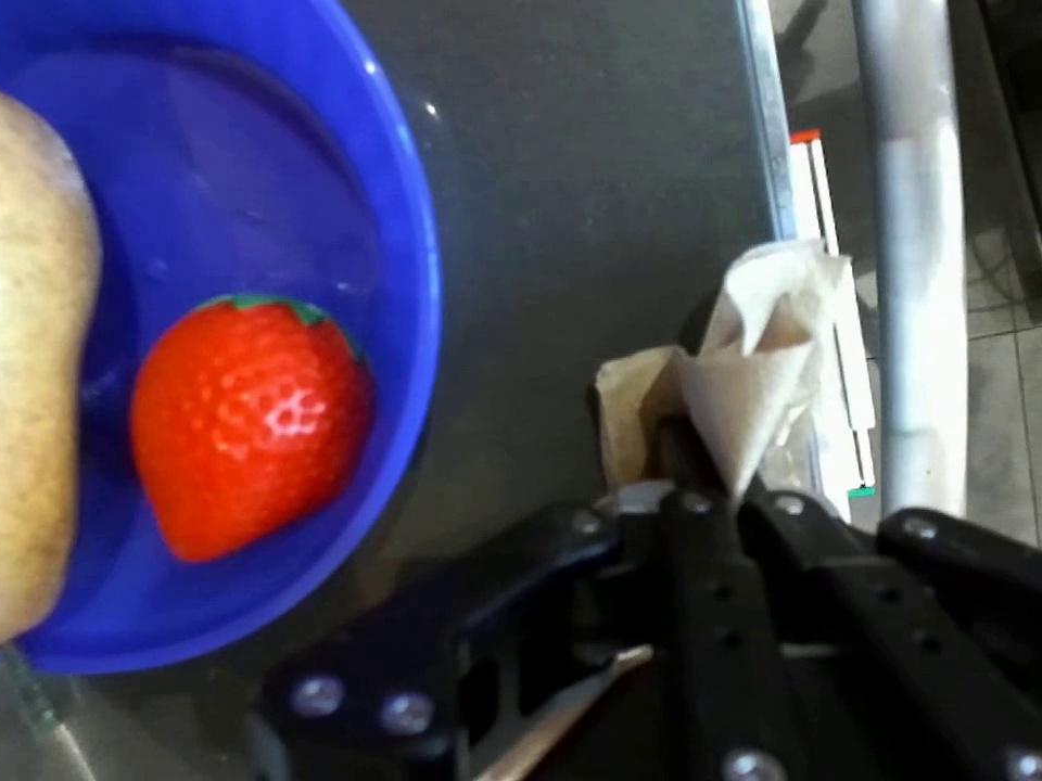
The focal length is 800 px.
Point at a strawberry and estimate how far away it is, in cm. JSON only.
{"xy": [248, 429], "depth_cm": 13.4}
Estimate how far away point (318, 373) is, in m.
0.141
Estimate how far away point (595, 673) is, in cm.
12.2
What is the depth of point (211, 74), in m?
0.163
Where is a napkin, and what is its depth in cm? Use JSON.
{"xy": [769, 351], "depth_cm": 13.7}
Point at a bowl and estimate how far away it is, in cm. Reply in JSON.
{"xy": [360, 140], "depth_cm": 15.0}
